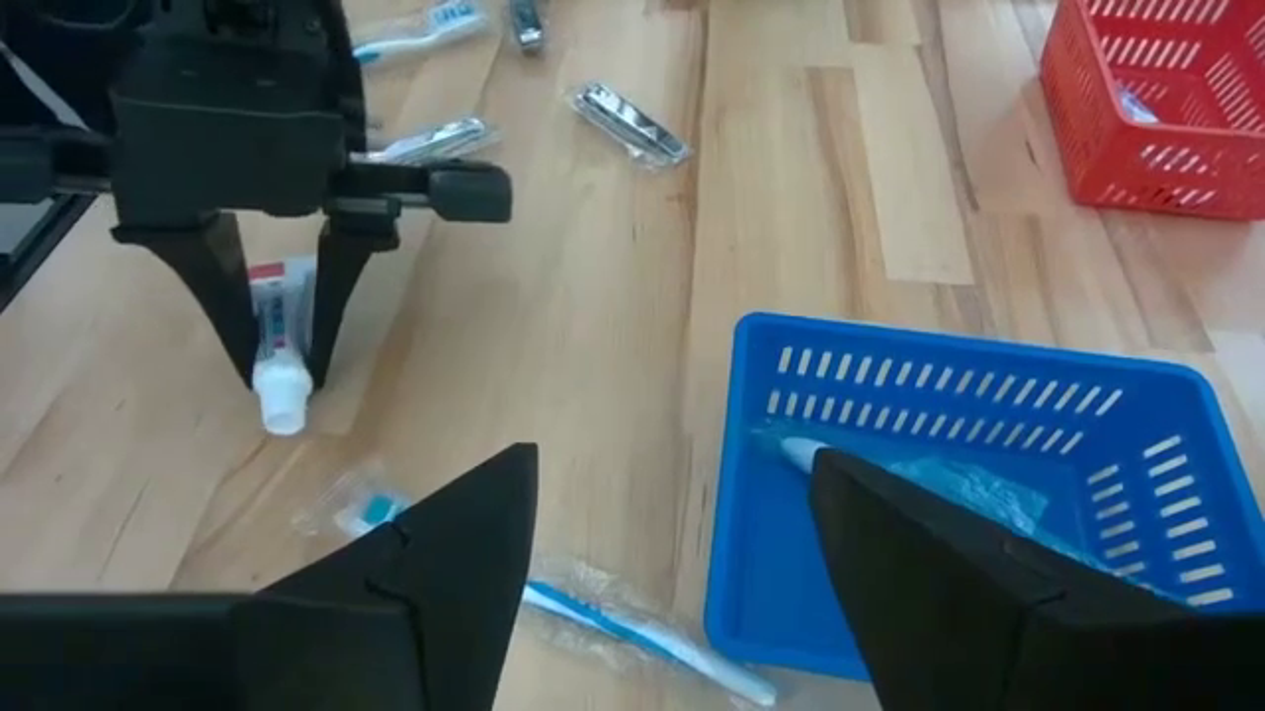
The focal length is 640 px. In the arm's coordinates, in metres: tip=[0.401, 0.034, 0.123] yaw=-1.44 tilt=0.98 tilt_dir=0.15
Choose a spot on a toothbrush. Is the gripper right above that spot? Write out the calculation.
Toothbrush: at (647, 634)
Spot straight below the gripper: (672, 637)
Error right in the picture ≈ -0.009 m
Error up in the picture ≈ 0.000 m
Picture right, in the arm's axes = (cos(yaw), sin(yaw)) = (cos(-1.44), sin(-1.44)) = (0.130, -0.991)
Picture up, in the arm's axes = (-sin(yaw), cos(yaw)) = (0.991, 0.130)
Move = error right * picture right + error up * picture up = -0.009 * (0.130, -0.991) + 0.000 * (0.991, 0.130) = (-0.001, 0.009) m
Target = tip + move = (0.401, 0.034) + (-0.001, 0.009) = (0.400, 0.043) m
Distance to move = sqrt((-0.001)^2 + 0.009^2) = 0.009 m
Lined up (within 0.02 m)? 0.009 < 0.02, so yes
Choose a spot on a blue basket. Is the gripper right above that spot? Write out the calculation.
Blue basket: at (1096, 427)
Spot straight below the gripper: (672, 637)
Error right in the picture ≈ 0.156 m
Error up in the picture ≈ 0.065 m
Picture right, in the arm's axes = (cos(yaw), sin(yaw)) = (cos(-1.44), sin(-1.44)) = (0.130, -0.991)
Picture up, in the arm's axes = (-sin(yaw), cos(yaw)) = (0.991, 0.130)
Move = error right * picture right + error up * picture up = 0.156 * (0.130, -0.991) + 0.065 * (0.991, 0.130) = (0.085, -0.146) m
Target = tip + move = (0.401, 0.034) + (0.085, -0.146) = (0.486, -0.112) m
Distance to move = sqrt(0.085^2 + (-0.146)^2) = 0.169 m
Lined up (within 0.02 m)? 0.169 >= 0.02, so no
